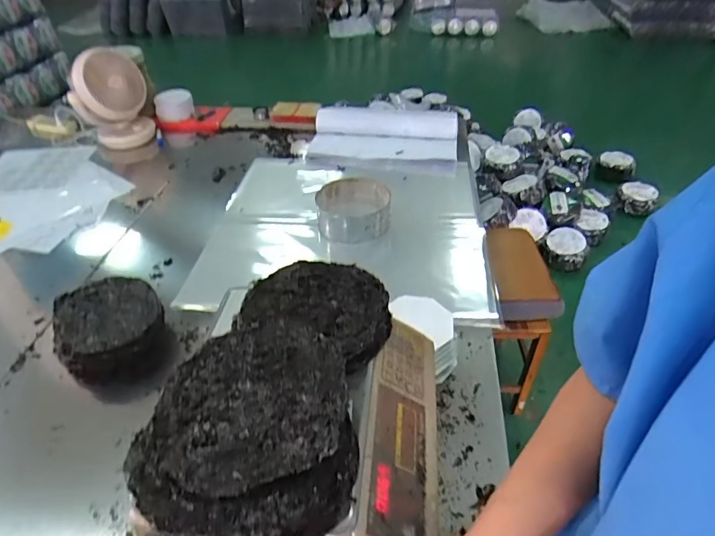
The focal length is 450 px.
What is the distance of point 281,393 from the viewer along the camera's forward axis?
0.466 metres

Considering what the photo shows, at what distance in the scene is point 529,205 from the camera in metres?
2.080

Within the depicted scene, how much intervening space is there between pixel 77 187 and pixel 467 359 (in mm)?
1238

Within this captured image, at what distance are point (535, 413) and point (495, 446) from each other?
84.2cm

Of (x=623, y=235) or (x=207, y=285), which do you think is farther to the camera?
(x=623, y=235)

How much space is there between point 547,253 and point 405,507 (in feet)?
5.570

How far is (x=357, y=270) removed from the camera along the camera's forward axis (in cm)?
67.1

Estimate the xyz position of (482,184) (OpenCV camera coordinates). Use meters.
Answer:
(0.581, -0.389, 2.081)

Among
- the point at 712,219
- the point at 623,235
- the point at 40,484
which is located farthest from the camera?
the point at 623,235

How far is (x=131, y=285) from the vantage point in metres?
0.986

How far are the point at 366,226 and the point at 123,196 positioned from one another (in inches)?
31.76

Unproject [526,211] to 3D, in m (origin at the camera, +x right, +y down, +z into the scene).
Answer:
(0.772, -0.257, 2.047)

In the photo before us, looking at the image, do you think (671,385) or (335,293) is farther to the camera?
(335,293)

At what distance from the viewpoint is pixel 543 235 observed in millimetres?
2002

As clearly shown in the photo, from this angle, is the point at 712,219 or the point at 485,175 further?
the point at 485,175

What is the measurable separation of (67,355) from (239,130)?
3.714 feet

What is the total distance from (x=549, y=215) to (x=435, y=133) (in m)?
0.788

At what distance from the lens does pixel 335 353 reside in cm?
51.5

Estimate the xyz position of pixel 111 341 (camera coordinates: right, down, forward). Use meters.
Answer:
(-0.472, 0.140, 0.859)

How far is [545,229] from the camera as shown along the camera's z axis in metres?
2.015

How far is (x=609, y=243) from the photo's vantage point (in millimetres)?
2076

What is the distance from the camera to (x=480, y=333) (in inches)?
37.61

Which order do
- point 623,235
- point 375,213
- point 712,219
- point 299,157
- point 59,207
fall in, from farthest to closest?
point 623,235 → point 299,157 → point 59,207 → point 375,213 → point 712,219
